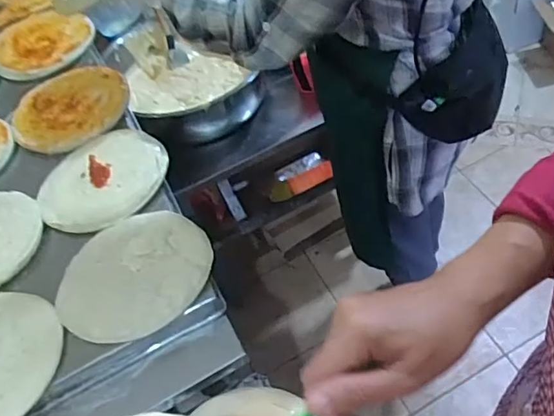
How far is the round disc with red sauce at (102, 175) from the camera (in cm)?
80.2
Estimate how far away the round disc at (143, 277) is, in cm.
68.4
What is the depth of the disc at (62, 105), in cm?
91.8
